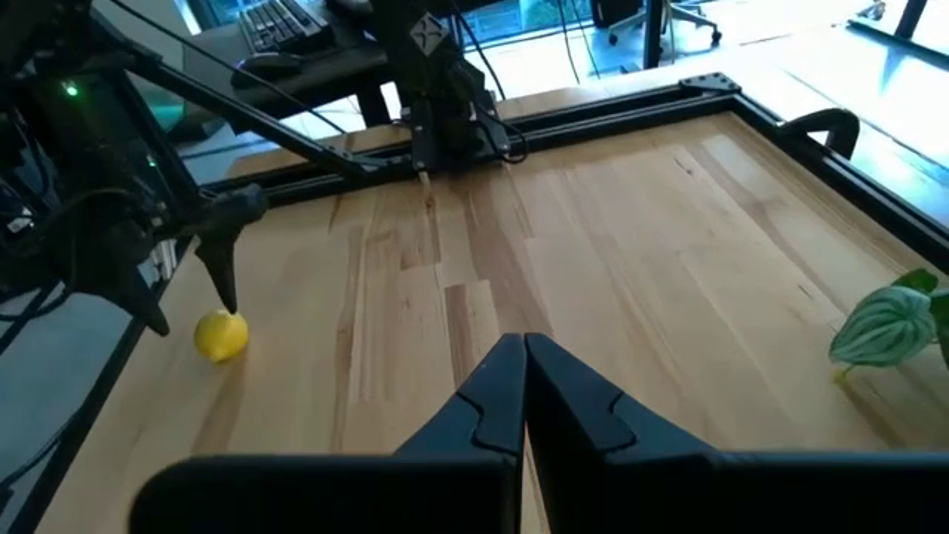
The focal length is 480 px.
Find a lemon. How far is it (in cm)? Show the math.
Location: (223, 333)
Endpoints: (203, 317), (237, 352)
Size in the image = √((237 − 203)² + (352 − 317)²) = 49 px
Actual size ≈ 4.3 cm
Depth = focal length × actual size ÷ size in the image = 480 × 4.3 ÷ 49 = 42.1 cm
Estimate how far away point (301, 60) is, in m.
0.84
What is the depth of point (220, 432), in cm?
38.1
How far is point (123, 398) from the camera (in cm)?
42.3
